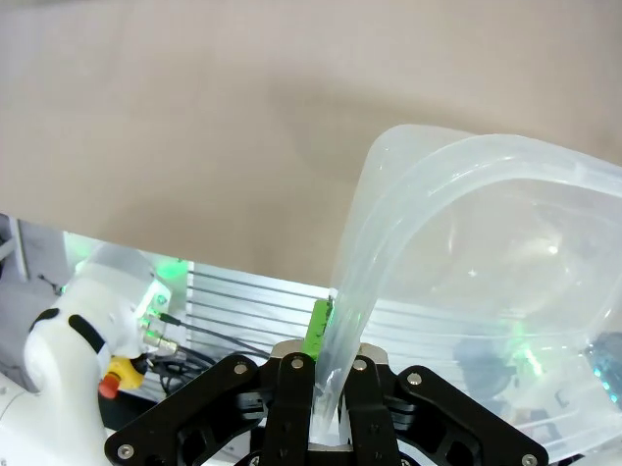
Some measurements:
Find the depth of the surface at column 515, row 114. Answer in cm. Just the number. 30.0
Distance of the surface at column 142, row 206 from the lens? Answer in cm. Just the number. 34.9
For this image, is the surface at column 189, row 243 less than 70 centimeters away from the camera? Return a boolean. true
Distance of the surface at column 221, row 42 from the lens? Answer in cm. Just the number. 28.1
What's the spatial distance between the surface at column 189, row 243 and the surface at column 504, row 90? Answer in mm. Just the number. 359
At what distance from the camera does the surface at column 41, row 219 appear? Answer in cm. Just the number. 35.7
